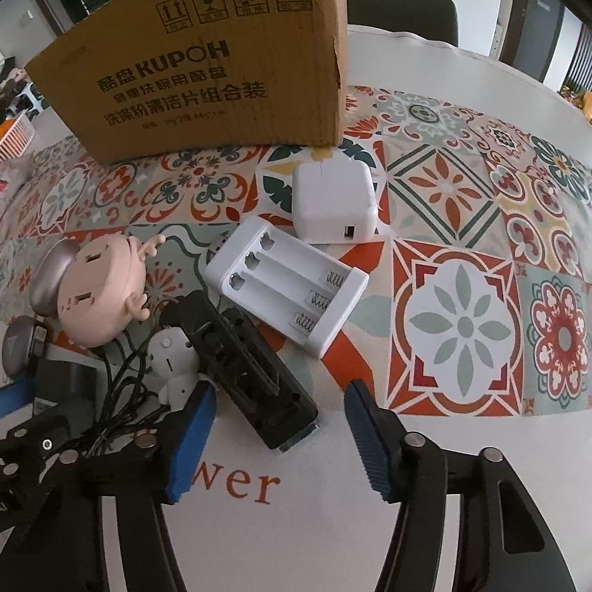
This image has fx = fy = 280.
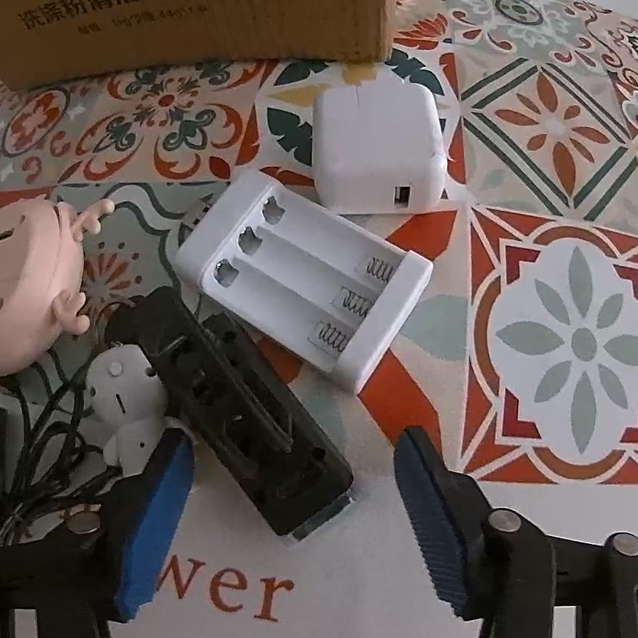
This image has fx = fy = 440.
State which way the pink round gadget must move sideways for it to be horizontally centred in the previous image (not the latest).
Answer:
right
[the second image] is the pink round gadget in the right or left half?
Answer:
left
